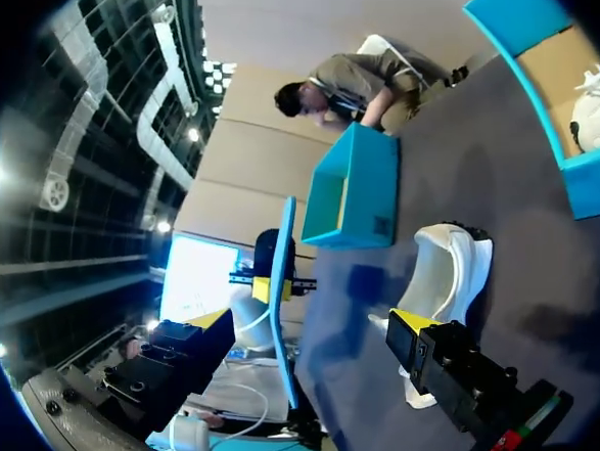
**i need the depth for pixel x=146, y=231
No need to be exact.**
477 cm

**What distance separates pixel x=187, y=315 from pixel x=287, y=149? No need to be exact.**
207 cm

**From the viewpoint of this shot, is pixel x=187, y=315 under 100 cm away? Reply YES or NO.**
NO

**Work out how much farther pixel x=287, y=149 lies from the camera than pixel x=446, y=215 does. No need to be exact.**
211 cm

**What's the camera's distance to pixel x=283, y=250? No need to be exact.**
21 cm

